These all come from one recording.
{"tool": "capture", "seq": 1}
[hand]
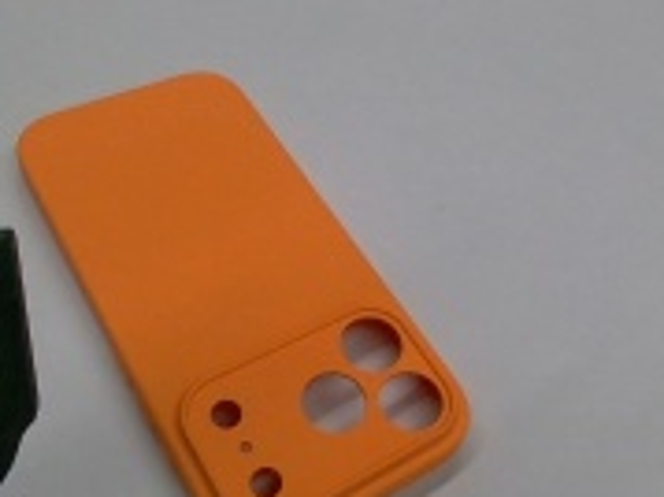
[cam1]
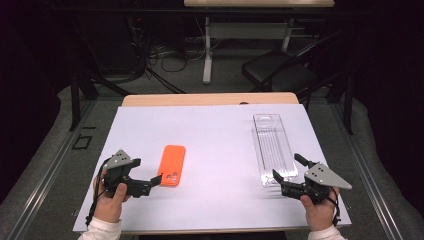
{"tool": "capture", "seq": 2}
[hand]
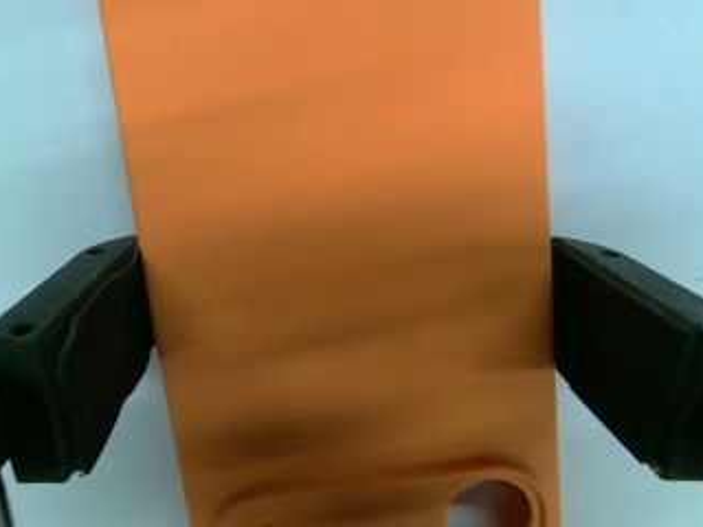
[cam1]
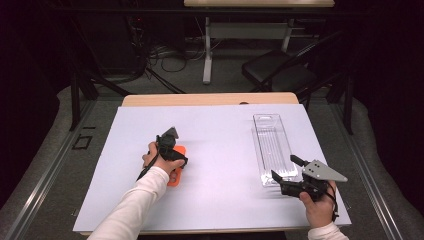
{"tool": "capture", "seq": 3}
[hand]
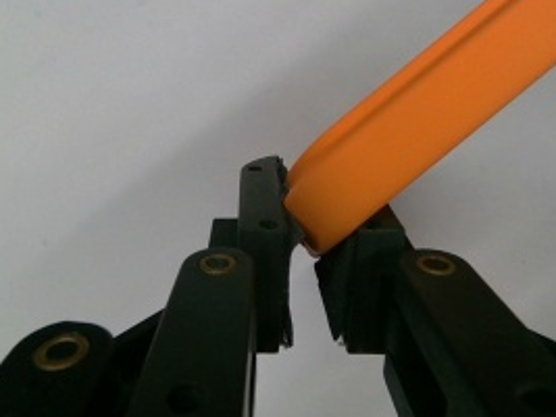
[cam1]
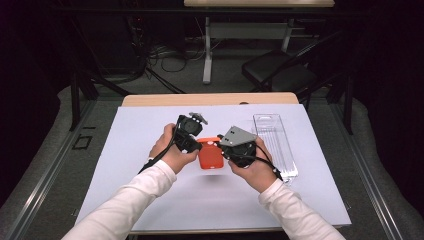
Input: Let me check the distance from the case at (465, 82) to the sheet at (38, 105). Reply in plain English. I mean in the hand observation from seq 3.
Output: Around 25.3 cm, point to point.
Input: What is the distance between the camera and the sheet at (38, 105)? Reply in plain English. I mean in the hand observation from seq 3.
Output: About 26.2 cm from the camera.
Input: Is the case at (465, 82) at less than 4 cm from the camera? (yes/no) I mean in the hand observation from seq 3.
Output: No
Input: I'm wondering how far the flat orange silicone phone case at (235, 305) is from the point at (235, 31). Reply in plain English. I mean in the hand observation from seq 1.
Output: Looks like 12.9 cm.
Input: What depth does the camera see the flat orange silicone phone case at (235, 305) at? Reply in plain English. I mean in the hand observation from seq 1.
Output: Somewhere near 22.4 cm.
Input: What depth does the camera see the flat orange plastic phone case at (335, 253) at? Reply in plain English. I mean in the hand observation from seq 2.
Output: Somewhere near 8.1 cm.
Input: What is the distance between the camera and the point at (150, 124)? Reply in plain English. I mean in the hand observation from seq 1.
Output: Roughly 26.0 cm from the viewpoint.
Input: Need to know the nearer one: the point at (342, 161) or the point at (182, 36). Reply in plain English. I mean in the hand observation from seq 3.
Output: The nearer one is the point at (342, 161).
